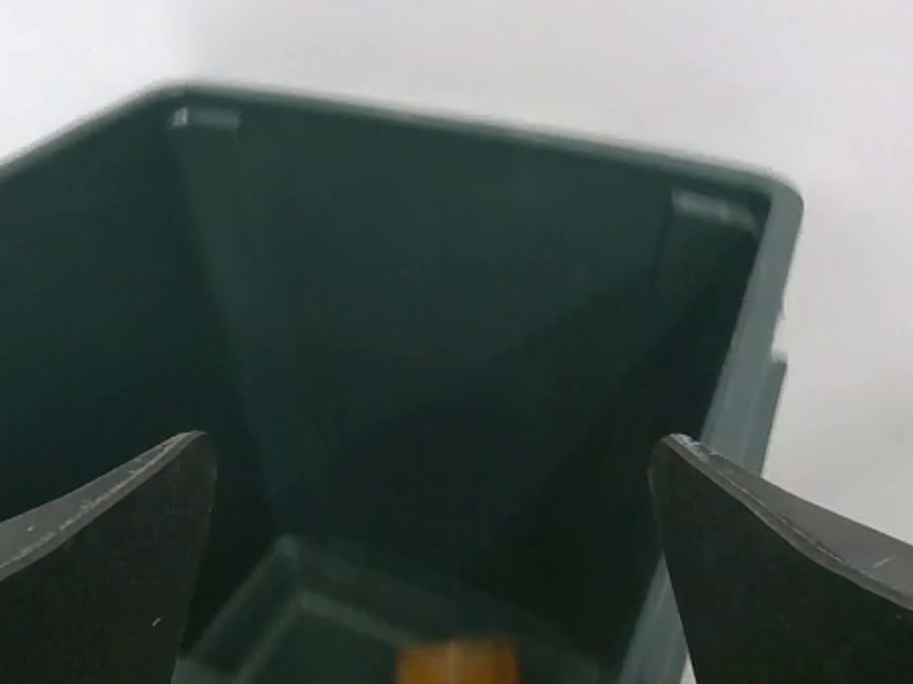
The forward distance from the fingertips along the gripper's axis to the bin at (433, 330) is 0.194m.
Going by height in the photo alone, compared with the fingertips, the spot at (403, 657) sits lower.
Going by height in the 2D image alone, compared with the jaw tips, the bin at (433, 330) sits higher.
